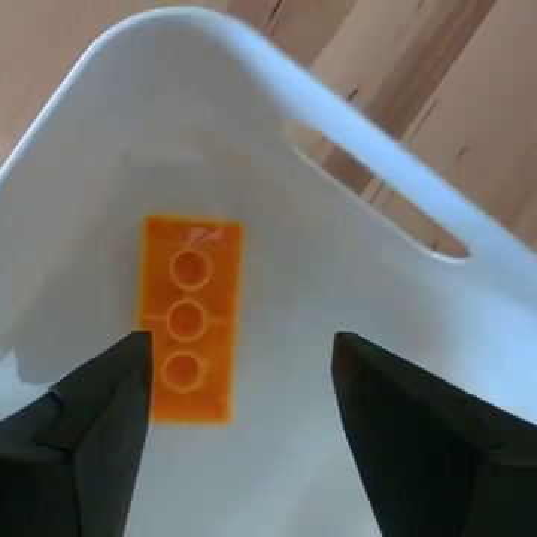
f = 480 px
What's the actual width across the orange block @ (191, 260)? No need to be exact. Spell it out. three centimetres
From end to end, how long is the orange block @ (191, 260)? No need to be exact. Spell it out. six centimetres
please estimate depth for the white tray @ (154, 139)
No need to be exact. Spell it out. seventeen centimetres
